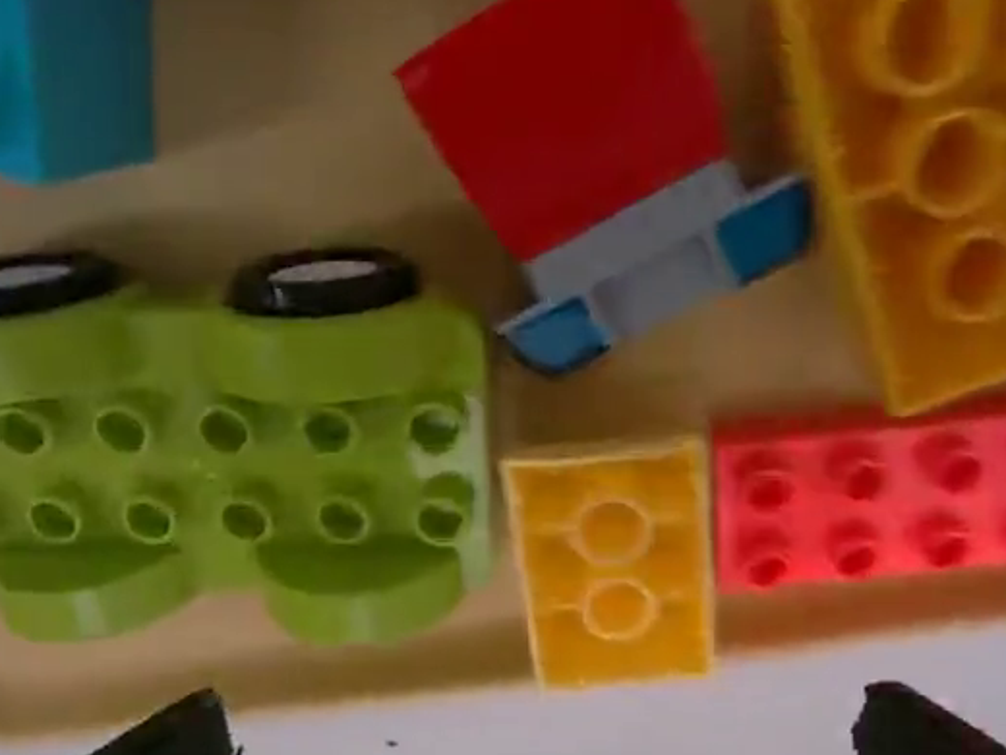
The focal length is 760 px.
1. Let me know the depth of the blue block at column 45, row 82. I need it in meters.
Estimated at 0.091 meters.
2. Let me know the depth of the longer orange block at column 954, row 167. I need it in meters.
Estimated at 0.099 meters.
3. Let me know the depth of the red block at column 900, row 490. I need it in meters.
Estimated at 0.132 meters.
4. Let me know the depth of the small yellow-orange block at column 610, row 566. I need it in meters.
Estimated at 0.128 meters.
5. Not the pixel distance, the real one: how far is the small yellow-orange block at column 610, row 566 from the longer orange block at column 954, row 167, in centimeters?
My estimate is 7.7 centimeters.
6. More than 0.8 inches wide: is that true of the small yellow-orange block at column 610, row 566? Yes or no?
yes
